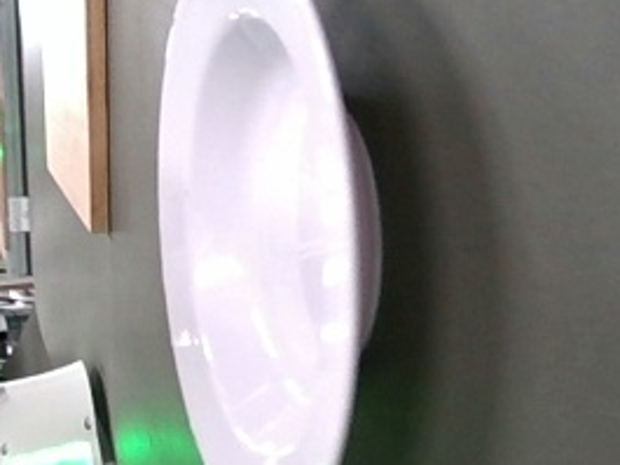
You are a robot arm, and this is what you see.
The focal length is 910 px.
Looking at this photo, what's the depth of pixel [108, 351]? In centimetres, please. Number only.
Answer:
81.0
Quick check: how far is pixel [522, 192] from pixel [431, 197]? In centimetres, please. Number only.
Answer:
4.4
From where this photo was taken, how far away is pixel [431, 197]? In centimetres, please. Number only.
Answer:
26.1
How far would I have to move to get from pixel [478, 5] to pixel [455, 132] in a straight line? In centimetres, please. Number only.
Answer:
3.4
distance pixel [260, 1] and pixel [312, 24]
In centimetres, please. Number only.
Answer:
6.0
